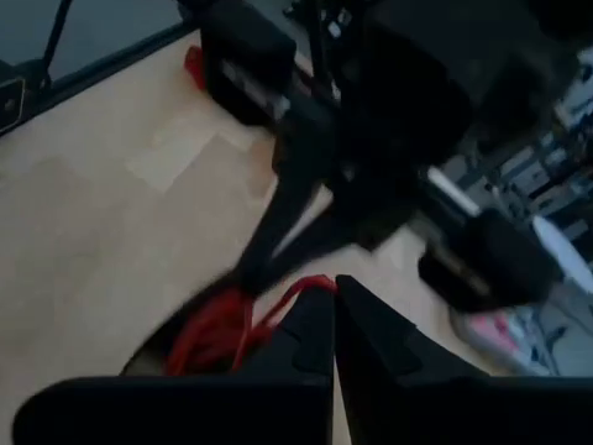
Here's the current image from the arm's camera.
[request] What's the distance from my viewpoint to pixel x=30, y=351 (mm)? Leave out the unit.
[reply] 230
[request] How far from the camera would you say pixel x=534, y=79 is (mm)? Leave out the unit.
[reply] 134
[request] Of pixel x=153, y=142 and pixel x=127, y=268, which has the smaller depth?
[reply] pixel x=127, y=268
